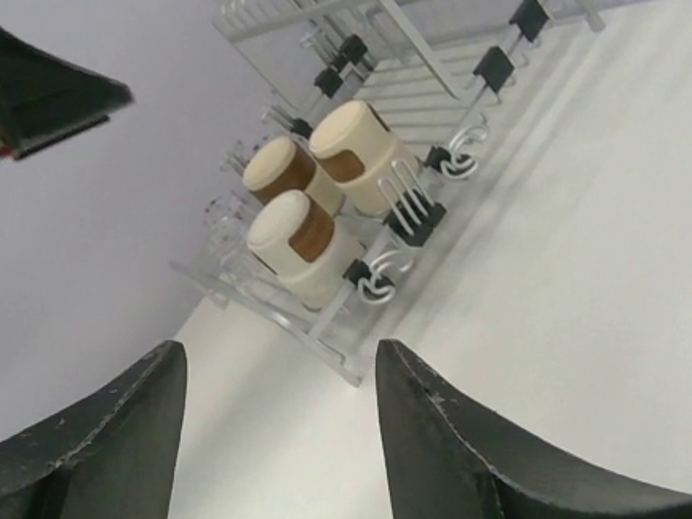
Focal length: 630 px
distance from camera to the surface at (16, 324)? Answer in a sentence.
The surface at (16, 324) sits about 755 millimeters away.
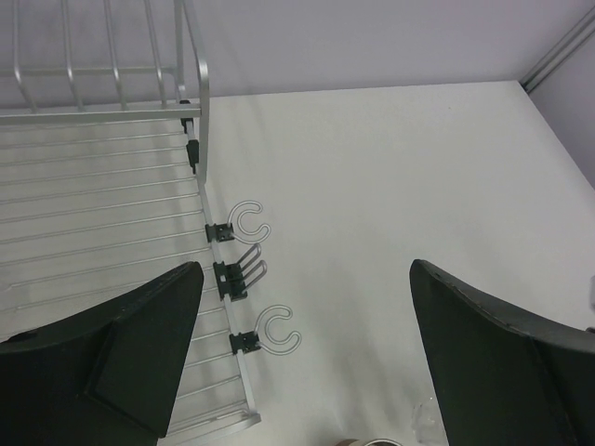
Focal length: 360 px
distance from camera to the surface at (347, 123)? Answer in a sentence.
The surface at (347, 123) sits about 610 millimeters away.
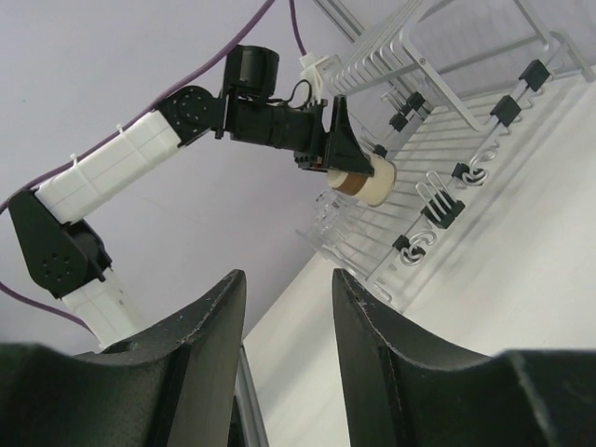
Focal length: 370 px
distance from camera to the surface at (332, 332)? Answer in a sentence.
The surface at (332, 332) sits about 573 millimeters away.
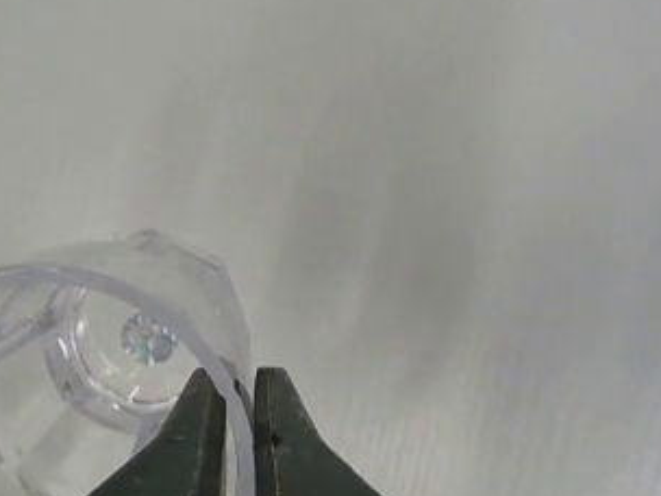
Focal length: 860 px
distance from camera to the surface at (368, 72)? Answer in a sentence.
The surface at (368, 72) sits about 292 millimeters away.
